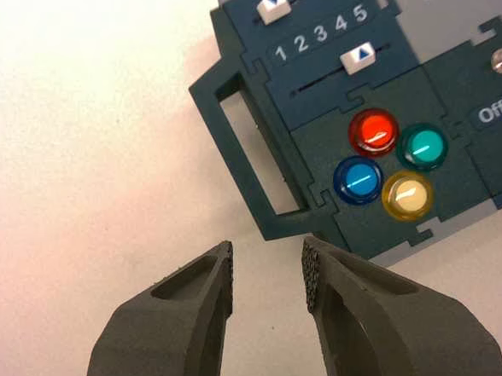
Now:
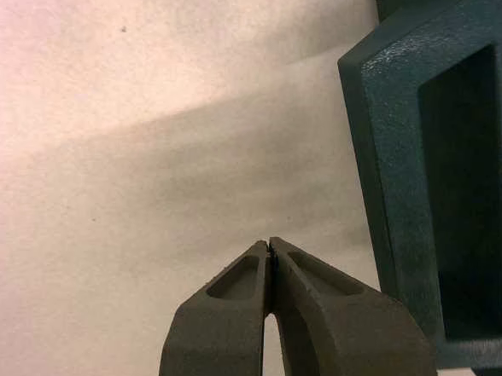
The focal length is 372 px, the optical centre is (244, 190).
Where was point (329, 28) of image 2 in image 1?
hidden
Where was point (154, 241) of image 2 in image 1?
[144, 239]
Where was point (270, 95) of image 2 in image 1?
[197, 139]
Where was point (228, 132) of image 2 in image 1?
[178, 164]
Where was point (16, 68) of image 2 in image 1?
[66, 150]
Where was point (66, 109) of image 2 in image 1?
[91, 166]
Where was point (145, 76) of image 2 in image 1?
[130, 142]
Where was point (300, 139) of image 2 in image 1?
[219, 160]
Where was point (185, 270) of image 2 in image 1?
[165, 258]
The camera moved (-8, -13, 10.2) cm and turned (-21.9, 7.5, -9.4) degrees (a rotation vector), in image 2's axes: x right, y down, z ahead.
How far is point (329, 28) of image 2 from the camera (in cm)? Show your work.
Match in image 1: hidden, so can't triangulate
Depth by eye ≈ 17.7 cm
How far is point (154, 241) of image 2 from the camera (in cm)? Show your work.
Match in image 1: (144, 239)
Lens distortion: small
Corrected for the turn = (144, 239) rotated by (21.9, -7.5, 9.4) degrees = (90, 71)
Parallax in y = 71 − 241 = -170 px
Pixels from centre = 71 − 190 = -119 px
Depth = (focal length × move down − pixels from centre × move ahead) / parallax = (372 × (-13) − (-119) × 10.2) / (-170) = (-4836 − (-1213.8)) / (-170) = -3622.2 / (-170) = 21.3 cm
